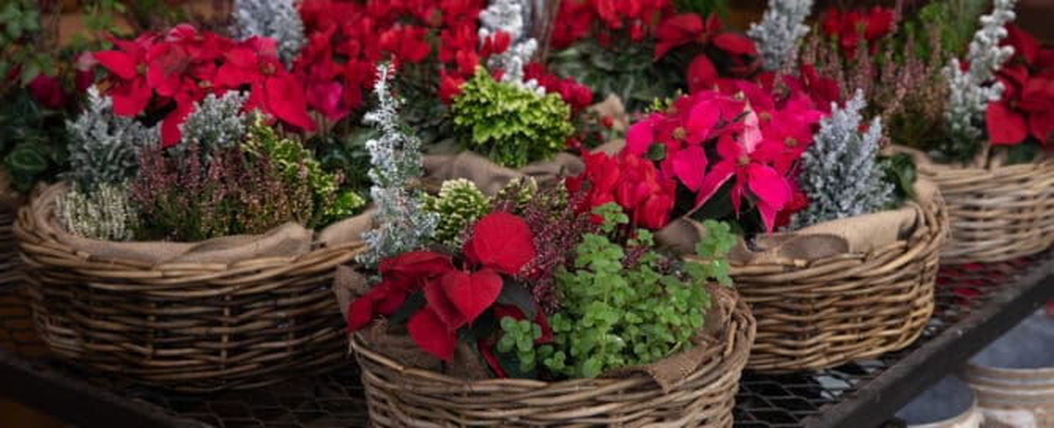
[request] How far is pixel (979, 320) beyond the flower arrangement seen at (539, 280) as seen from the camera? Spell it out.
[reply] fifty-two centimetres
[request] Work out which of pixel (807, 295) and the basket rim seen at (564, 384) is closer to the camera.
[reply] the basket rim seen at (564, 384)
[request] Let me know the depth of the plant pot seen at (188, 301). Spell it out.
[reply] one hundred eighty-eight centimetres
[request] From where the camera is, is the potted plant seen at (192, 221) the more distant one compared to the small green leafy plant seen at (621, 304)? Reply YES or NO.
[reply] YES
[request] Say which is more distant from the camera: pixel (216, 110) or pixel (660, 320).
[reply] pixel (216, 110)
